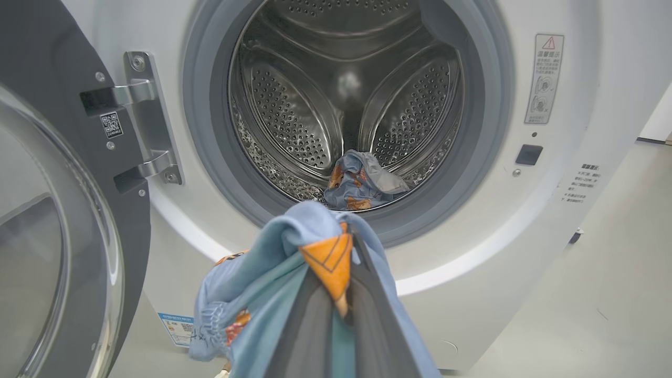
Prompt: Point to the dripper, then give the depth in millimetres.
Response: I don't see any dripper in this image.

Prompt: Quick one: depth of point (575, 77)? Use millimetres.
Response: ~228 mm

Prompt: What distance separates point (605, 39) from the camera? Use millimetres.
Response: ~198 mm

Prompt: Find the steel drum and give the pixel.
Response: (294, 105)

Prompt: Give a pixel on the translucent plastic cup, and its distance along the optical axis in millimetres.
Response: This image doesn't seem to have a translucent plastic cup in it.

